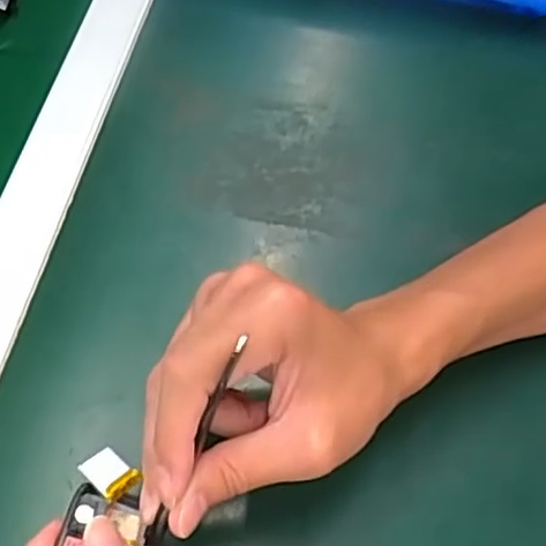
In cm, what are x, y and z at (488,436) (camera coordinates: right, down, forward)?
(10.5, 8.1, 39.6)

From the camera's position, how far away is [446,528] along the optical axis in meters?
0.375

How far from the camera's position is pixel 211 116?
0.491 meters

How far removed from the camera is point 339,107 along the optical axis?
510 mm

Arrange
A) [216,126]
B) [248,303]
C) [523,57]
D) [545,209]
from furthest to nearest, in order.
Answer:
[523,57] > [216,126] > [545,209] > [248,303]

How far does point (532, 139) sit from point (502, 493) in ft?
0.767

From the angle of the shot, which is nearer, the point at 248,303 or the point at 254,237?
the point at 248,303

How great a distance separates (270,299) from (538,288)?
0.515 feet

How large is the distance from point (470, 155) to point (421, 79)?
0.068 m

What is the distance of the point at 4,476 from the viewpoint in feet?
1.182

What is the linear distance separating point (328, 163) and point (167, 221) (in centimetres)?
10.9

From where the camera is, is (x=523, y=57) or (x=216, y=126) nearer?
(x=216, y=126)

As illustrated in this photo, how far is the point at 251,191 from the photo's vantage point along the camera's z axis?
466mm

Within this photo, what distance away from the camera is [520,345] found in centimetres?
41.2

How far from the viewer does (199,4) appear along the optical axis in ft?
1.802

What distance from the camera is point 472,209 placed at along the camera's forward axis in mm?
481

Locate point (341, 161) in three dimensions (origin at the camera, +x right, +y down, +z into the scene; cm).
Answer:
(4.0, -7.0, 48.6)

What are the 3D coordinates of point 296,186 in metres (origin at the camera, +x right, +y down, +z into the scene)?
(0.012, -0.053, 0.472)

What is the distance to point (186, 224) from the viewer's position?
0.448 m

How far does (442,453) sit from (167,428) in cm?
16.6

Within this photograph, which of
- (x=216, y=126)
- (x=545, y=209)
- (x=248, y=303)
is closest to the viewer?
(x=248, y=303)

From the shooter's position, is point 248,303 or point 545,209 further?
point 545,209

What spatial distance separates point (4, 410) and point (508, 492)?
0.252 m
